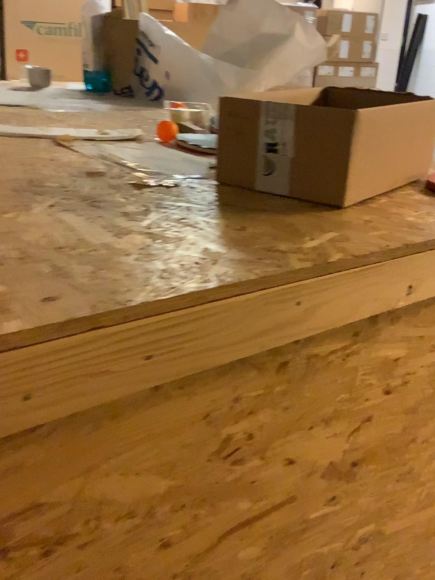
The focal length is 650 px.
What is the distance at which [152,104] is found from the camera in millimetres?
1985

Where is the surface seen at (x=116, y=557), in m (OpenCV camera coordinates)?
(-0.09, 0.24, 0.60)

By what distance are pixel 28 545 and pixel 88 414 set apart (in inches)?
4.6

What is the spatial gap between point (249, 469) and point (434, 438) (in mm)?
370

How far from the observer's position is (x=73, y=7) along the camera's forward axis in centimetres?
404

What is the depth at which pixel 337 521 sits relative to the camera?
0.83 m

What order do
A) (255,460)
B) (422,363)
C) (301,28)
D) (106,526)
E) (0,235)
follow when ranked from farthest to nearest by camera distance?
(301,28) → (422,363) → (255,460) → (0,235) → (106,526)

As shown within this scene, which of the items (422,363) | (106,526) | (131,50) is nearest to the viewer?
(106,526)

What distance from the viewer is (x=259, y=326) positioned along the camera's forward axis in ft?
1.90

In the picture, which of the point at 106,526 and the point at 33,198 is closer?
the point at 106,526

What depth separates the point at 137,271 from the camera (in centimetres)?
55

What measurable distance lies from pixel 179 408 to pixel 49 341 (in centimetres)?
17

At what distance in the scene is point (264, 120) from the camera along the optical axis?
0.82 m

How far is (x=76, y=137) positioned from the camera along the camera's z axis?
116 centimetres

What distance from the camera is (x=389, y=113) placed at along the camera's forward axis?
0.87m

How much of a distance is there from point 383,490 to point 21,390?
1.95ft

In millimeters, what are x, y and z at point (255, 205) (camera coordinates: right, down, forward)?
(47, -105, 798)

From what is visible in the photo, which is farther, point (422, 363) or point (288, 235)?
point (422, 363)

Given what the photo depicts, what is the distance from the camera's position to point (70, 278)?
53 cm

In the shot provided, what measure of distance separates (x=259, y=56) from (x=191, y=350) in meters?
1.62

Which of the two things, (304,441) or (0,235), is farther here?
(304,441)

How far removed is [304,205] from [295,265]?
23 cm

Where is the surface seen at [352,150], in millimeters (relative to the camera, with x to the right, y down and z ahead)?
(167, -172, 795)
